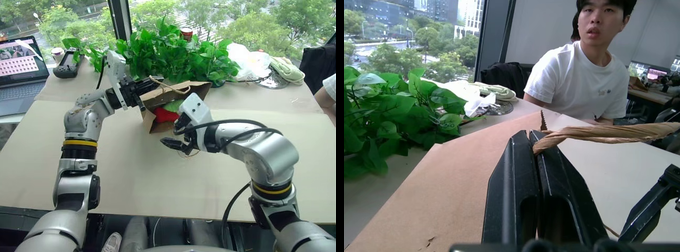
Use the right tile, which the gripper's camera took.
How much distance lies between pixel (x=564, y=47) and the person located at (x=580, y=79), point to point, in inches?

6.0 inches

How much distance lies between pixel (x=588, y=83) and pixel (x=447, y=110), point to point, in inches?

25.1 inches

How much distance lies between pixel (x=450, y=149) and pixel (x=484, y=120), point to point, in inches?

14.1 inches

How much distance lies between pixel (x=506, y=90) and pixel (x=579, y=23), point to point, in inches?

16.5 inches

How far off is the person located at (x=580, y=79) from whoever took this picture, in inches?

33.6 inches

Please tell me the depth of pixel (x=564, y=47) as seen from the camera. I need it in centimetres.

87.1 centimetres

